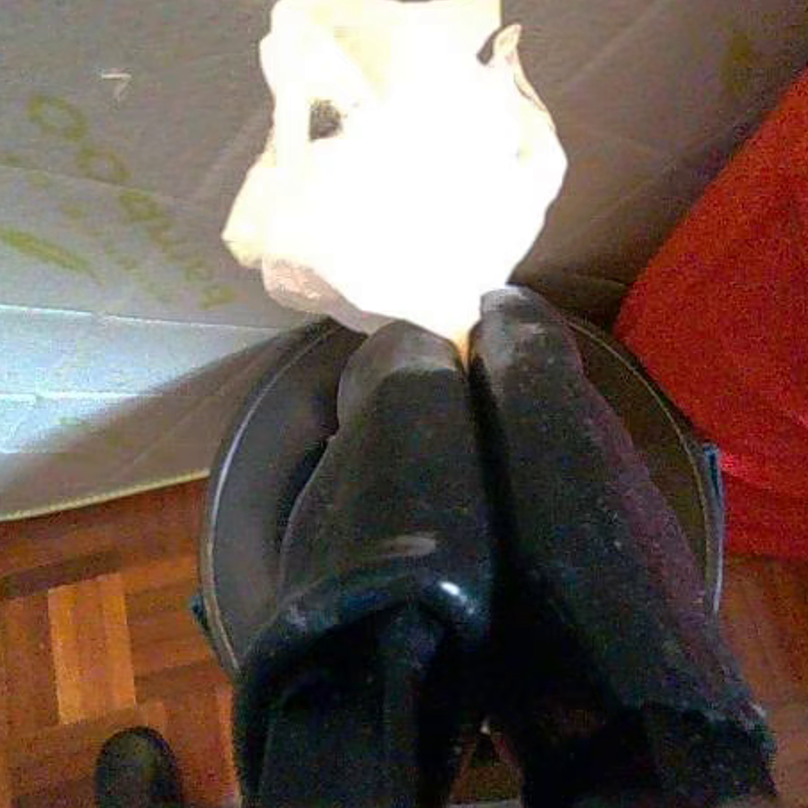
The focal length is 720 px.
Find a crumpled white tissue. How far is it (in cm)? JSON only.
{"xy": [402, 186], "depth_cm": 9.3}
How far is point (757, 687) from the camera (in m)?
0.633
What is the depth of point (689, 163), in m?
0.359
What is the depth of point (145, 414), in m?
0.510
